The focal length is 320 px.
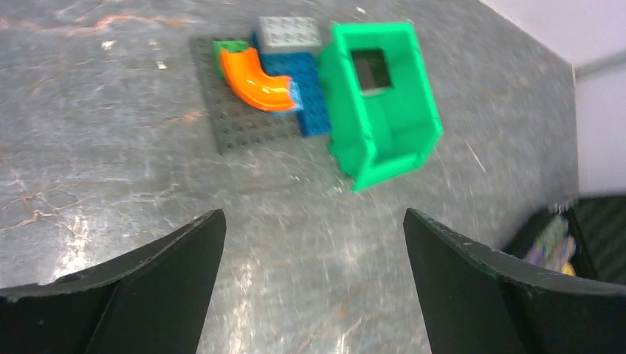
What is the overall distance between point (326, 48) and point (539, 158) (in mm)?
547

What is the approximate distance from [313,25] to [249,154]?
0.160 metres

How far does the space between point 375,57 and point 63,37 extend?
1.076 feet

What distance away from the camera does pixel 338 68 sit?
1.155 feet

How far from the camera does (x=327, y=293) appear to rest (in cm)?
38.3

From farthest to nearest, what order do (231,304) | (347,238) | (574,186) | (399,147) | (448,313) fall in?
(574,186)
(399,147)
(347,238)
(231,304)
(448,313)

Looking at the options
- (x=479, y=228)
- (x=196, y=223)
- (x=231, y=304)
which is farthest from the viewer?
(x=479, y=228)

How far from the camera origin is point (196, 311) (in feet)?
0.371

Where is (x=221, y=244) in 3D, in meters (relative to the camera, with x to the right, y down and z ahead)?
(-0.043, 0.029, 0.141)

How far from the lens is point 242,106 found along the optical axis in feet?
1.132

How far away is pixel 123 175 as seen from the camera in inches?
11.53

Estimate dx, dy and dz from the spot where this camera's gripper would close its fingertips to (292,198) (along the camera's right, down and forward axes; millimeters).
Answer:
(-28, 5, 224)

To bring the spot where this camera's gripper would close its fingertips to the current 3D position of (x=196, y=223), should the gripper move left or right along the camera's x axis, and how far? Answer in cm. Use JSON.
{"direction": "left", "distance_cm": 4.5}

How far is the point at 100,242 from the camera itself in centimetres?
27.9

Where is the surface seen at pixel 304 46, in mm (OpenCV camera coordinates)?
(-15, -145, 349)

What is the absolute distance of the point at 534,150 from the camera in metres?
0.648

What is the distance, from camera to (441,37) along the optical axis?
1.771 feet

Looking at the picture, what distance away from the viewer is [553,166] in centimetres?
67.9

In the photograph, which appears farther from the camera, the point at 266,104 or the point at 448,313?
the point at 266,104

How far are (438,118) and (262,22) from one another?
0.765ft

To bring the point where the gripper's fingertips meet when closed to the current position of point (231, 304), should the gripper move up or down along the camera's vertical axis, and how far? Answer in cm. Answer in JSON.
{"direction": "down", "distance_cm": 11.1}

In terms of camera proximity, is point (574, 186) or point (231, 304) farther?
point (574, 186)

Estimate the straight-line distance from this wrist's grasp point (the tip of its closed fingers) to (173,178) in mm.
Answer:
217

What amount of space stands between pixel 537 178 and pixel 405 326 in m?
0.432

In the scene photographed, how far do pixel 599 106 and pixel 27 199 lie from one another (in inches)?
41.28

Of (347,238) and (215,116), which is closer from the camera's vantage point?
(215,116)

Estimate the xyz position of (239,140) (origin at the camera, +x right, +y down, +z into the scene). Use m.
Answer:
(-0.083, -0.040, 0.338)
